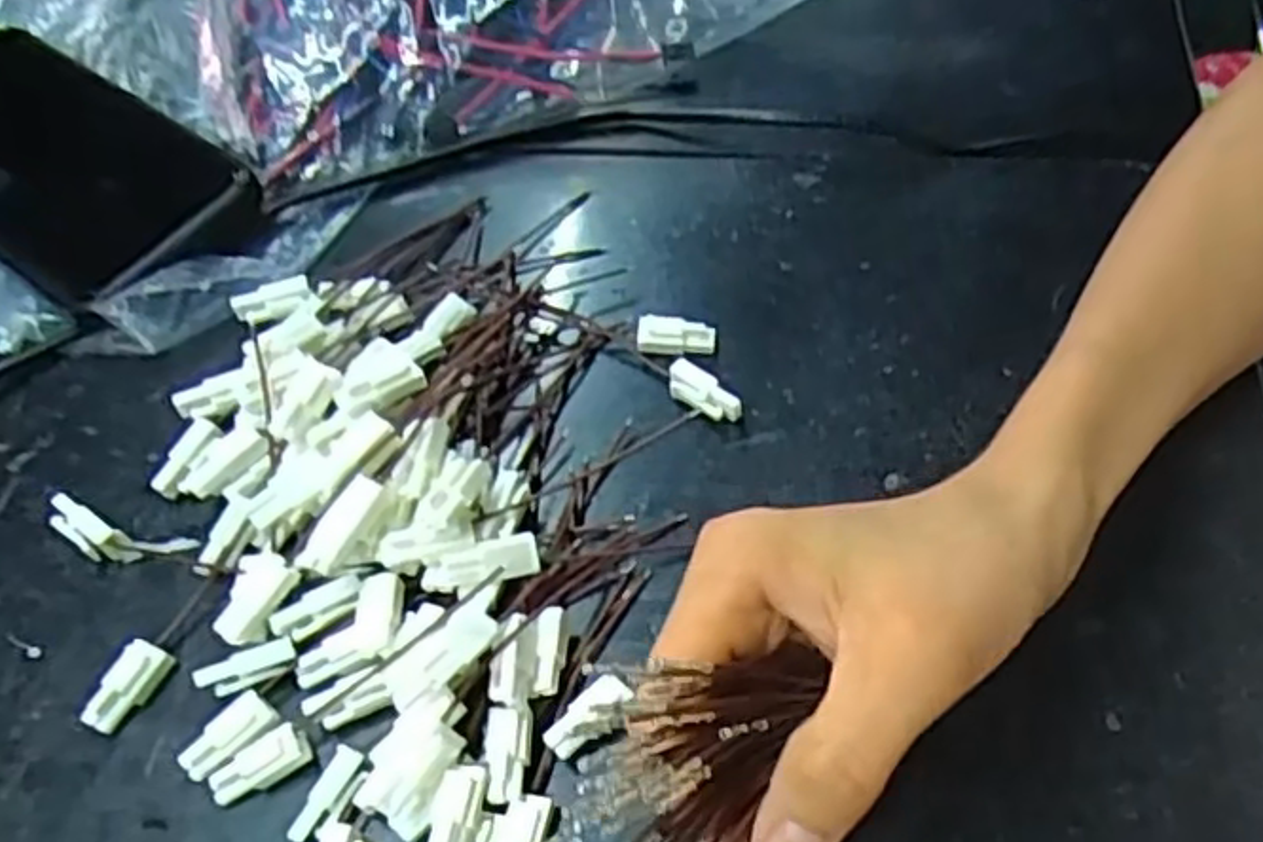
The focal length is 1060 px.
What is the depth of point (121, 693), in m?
0.284
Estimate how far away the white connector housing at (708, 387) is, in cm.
33.4
